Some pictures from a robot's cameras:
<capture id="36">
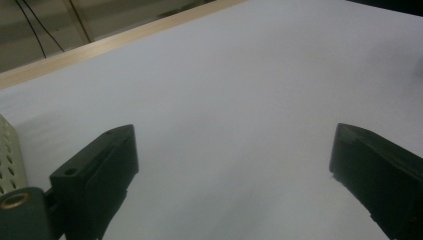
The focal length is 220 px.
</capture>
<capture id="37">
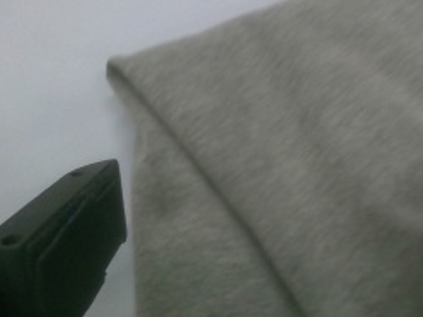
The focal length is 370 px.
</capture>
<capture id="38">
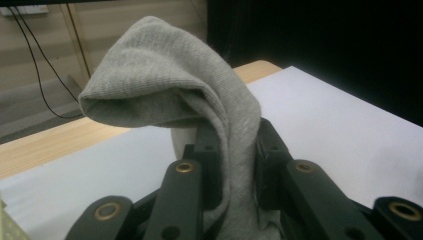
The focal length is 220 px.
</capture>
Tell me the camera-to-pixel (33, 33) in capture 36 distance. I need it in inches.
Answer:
About 42.2 inches
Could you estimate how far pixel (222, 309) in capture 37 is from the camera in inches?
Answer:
About 3.3 inches
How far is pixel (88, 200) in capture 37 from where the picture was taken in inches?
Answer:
About 3.1 inches
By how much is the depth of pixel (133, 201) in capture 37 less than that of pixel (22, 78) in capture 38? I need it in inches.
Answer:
38.2 inches
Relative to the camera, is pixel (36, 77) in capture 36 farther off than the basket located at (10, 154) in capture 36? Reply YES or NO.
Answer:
YES
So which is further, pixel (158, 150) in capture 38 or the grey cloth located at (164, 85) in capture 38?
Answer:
Pixel (158, 150) in capture 38
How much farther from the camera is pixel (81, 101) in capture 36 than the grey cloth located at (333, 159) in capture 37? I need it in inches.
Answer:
7.1 inches
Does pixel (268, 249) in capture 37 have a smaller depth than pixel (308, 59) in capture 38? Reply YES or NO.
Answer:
YES
